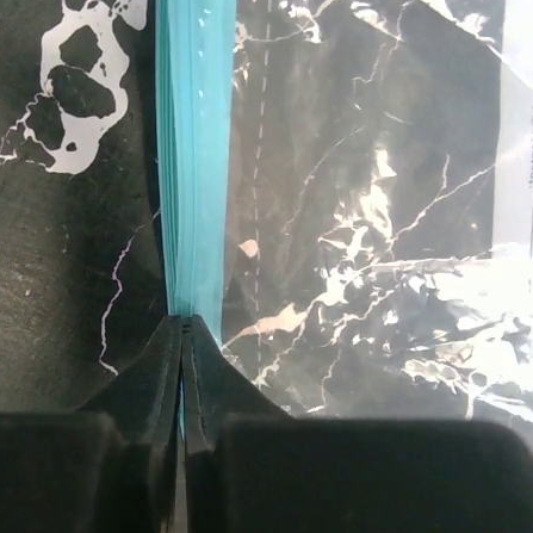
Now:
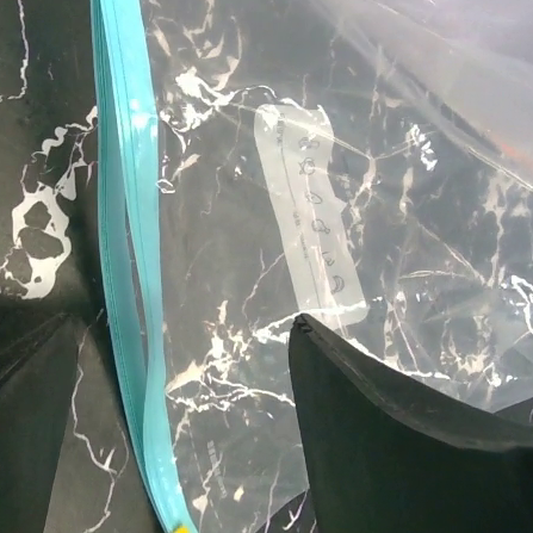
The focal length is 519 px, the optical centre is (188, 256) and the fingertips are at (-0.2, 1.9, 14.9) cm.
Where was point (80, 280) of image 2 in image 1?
[136, 158]
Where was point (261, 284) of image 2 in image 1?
[432, 212]
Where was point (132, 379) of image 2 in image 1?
[180, 298]
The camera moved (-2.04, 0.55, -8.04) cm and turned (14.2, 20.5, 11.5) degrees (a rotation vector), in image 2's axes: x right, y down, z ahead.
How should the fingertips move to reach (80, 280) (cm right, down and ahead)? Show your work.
In image 1: (136, 158)
Lens distortion: small
Corrected for the turn = (136, 158) rotated by (-14.2, -20.5, -11.5) degrees = (-73, 318)
Parallax in x = -73 - 80 = -153 px
Pixels from centre = -73 - 188 = -261 px
Depth = (focal length * move right - pixels from centre * move ahead) / parallax = (519 * (-2.04) - (-261) * (-8.04)) / (-153) = (-1058.76 - 2098.44) / (-153) = -3157.2 / (-153) = 20.6 cm
Right of the camera = (x - centre x) * depth / focal length = (80 - 188) * 20.6 / 519 = -4.3 cm
Down from the camera = (y - centre y) * depth / focal length = (280 - 256) * 20.6 / 519 = 1.0 cm
Offset = (right, down, depth) - fingertips = (-4.3, 1.0, 20.6) - (-0.2, 1.9, 14.9) = (-4.1, -0.9, 5.7) cm
Would the fingertips close on that exact spot? no
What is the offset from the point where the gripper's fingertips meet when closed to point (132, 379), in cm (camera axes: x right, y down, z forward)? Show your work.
In image 1: (180, 298)
Lens distortion: small
Corrected for the turn = (180, 298) rotated by (-14.2, -20.5, -11.5) degrees = (3, 463)
Parallax in x = 3 - 132 = -129 px
Pixels from centre = 3 - 188 = -185 px
Depth = (focal length * move right - pixels from centre * move ahead) / parallax = (519 * (-2.04) - (-185) * (-8.04)) / (-129) = (-1058.76 - 1487.4) / (-129) = -2546.16 / (-129) = 19.7 cm
Right of the camera = (x - centre x) * depth / focal length = (132 - 188) * 19.7 / 519 = -2.1 cm
Down from the camera = (y - centre y) * depth / focal length = (379 - 256) * 19.7 / 519 = 4.7 cm
Offset = (right, down, depth) - fingertips = (-2.1, 4.7, 19.7) - (-0.2, 1.9, 14.9) = (-1.9, 2.8, 4.8) cm
Would the fingertips close on that exact spot? no
